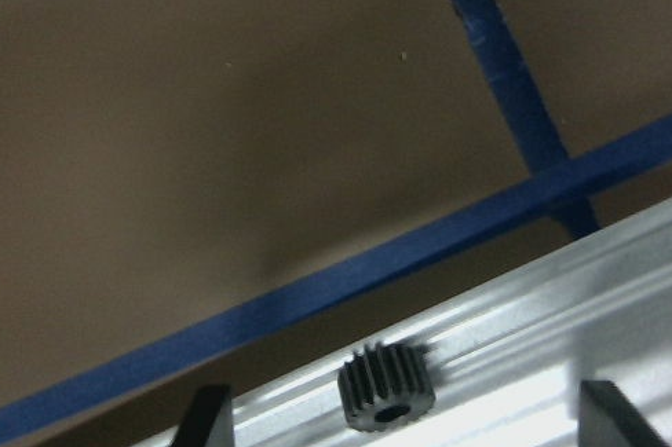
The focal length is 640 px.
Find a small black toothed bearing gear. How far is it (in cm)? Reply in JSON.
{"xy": [384, 384], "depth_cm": 15.2}
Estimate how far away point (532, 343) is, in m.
0.158
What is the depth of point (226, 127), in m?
0.173
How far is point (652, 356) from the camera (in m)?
0.154
